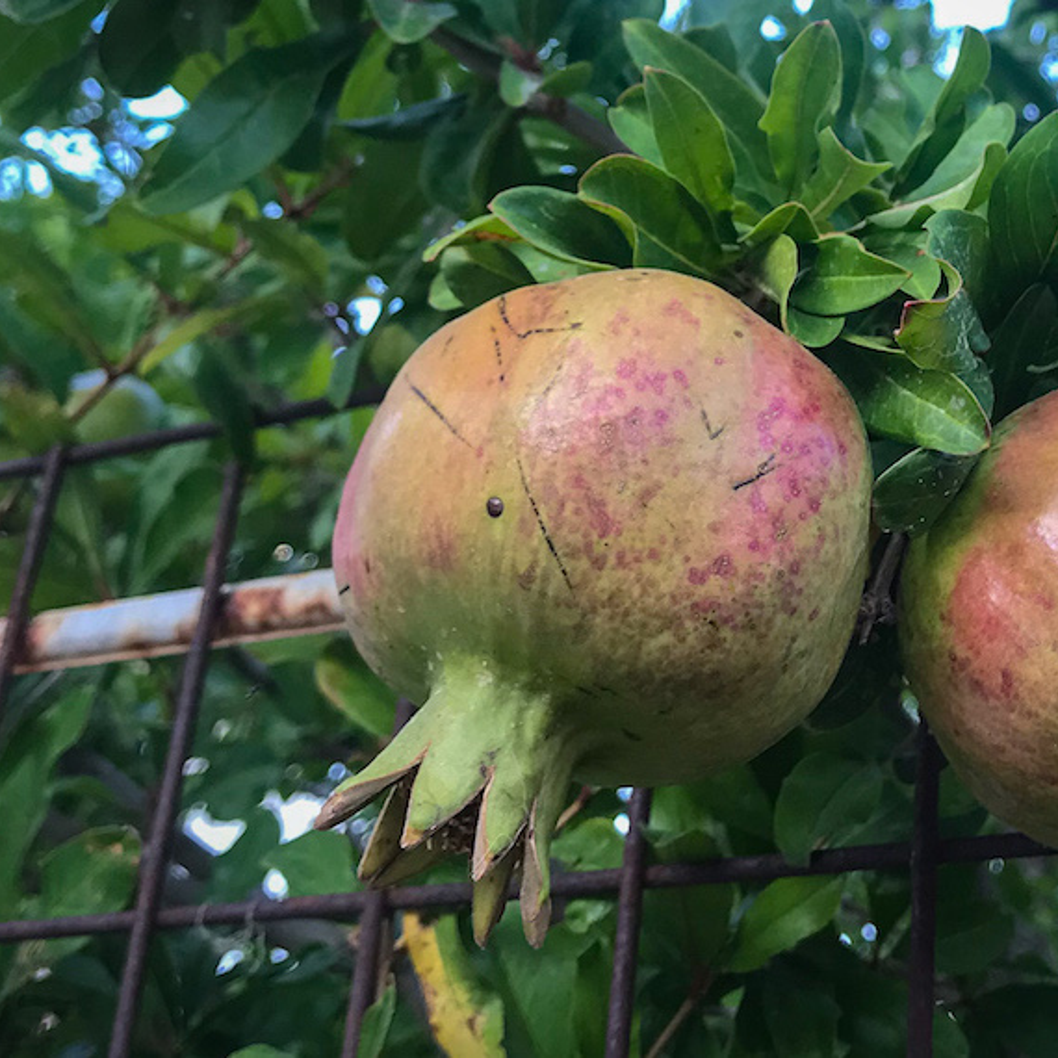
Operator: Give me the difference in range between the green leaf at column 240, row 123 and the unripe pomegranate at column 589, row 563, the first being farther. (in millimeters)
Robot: 138 mm.
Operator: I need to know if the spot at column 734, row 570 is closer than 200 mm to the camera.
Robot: No.
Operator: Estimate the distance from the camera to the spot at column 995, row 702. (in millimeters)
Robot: 310 mm.
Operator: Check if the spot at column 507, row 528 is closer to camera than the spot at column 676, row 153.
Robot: Yes.
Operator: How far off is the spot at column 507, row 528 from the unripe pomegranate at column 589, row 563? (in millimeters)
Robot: 14 mm.
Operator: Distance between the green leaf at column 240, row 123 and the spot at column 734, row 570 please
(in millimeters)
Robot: 200 mm.
